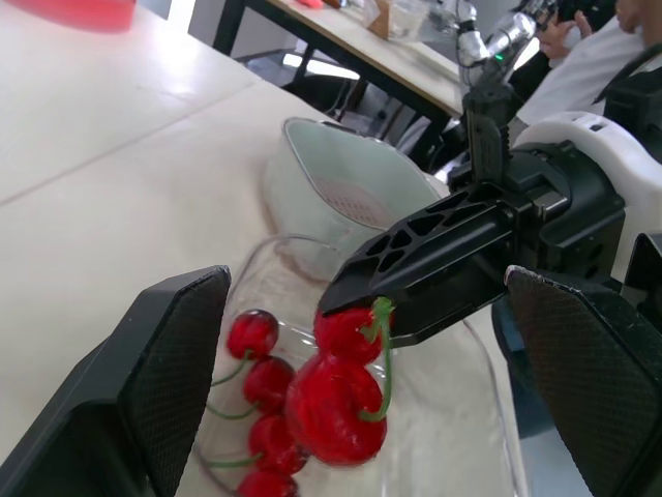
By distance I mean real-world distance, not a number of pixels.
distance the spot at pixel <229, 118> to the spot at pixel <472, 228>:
408 mm.
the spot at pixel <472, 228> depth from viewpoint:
128 mm.
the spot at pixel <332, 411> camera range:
122 mm.
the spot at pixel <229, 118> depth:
472 mm.
